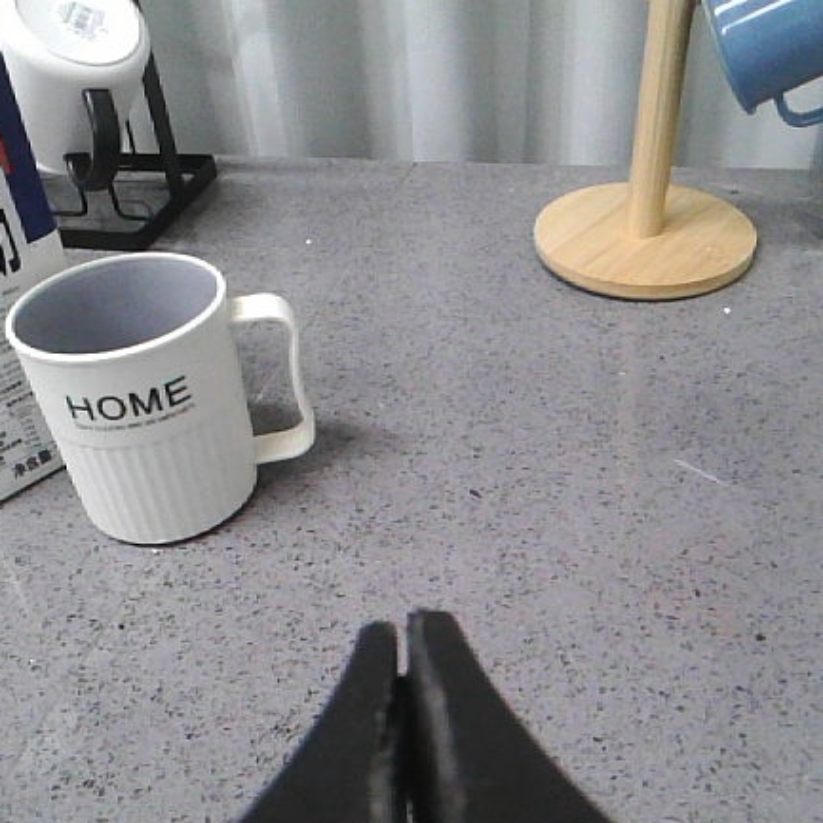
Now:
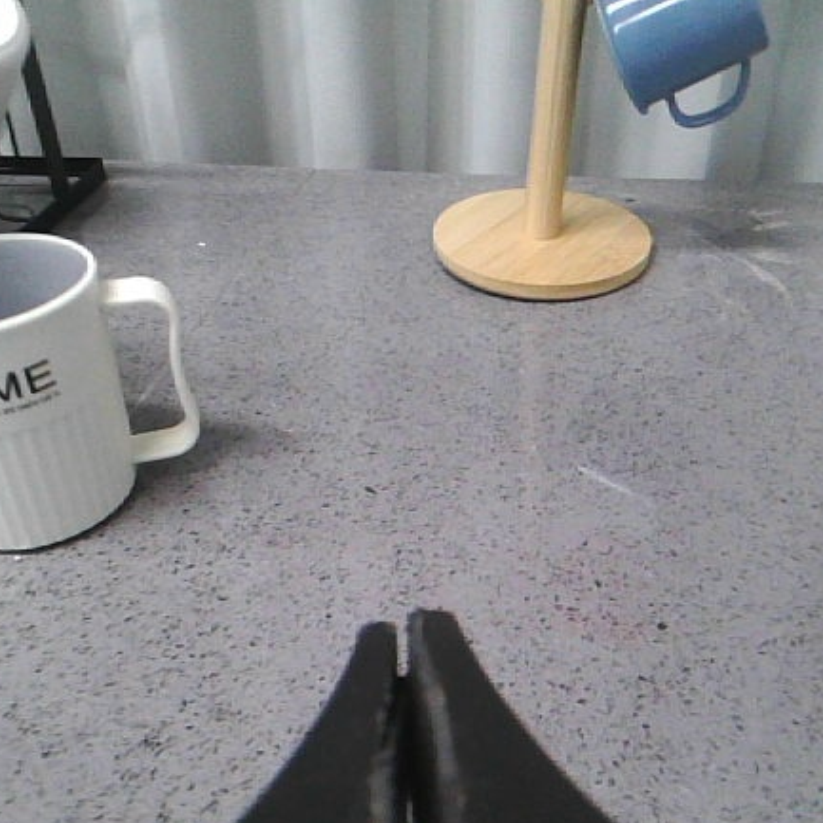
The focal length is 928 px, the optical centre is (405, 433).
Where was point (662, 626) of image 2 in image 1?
[760, 637]
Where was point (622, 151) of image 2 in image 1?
[726, 140]
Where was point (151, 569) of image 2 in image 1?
[274, 565]
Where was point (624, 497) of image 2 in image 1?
[724, 505]
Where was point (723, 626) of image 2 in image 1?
[821, 639]
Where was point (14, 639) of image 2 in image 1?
[156, 628]
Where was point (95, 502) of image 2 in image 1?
[223, 501]
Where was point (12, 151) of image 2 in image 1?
[130, 149]
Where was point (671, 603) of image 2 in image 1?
[770, 615]
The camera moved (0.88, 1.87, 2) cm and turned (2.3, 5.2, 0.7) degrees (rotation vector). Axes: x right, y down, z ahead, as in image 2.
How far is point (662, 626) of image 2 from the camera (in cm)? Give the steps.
Same point in image 1: (760, 637)
Lens distortion: small
Corrected for the turn = (760, 637) rotated by (-2.3, -5.2, -0.7) degrees = (672, 666)
Disparity in y = 666 - 626 = 40 px
Pixels from centre = 666 - 433 = 233 px
Depth = (focal length × move down - pixels from centre × move ahead) / disparity = (928 × 1.87 - 233 × 2) / 40 = (1735.36 - 466) / 40 = 1269.36 / 40 = 31.7 cm
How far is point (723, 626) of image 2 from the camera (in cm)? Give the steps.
Same point in image 1: (821, 639)
Lens distortion: small
Corrected for the turn = (821, 639) rotated by (-2.3, -5.2, -0.7) degrees = (730, 666)
Disparity in y = 666 - 626 = 40 px
Pixels from centre = 666 - 433 = 233 px
Depth = (focal length × move down - pixels from centre × move ahead) / disparity = (928 × 1.87 - 233 × 2) / 40 = (1735.36 - 466) / 40 = 1269.36 / 40 = 31.7 cm
